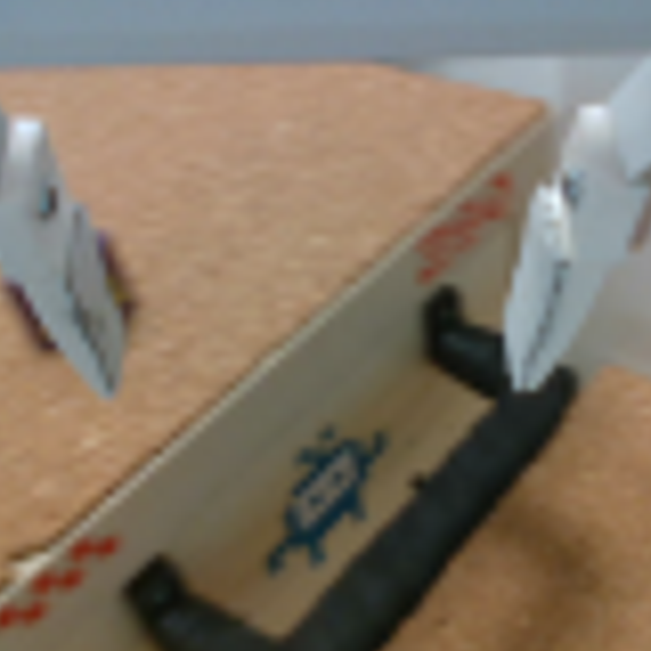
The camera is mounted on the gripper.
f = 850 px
Q: Estimate depth: the black drawer handle seen at (427, 541).
A: 350 millimeters
Q: What is the depth value of point (467, 77)?
A: 563 millimeters
Q: The black drawer handle seen at (427, 541) and point (280, 297): distance?
A: 118 millimeters
Q: Please report the distance between the lens and point (573, 467).
A: 569 millimeters
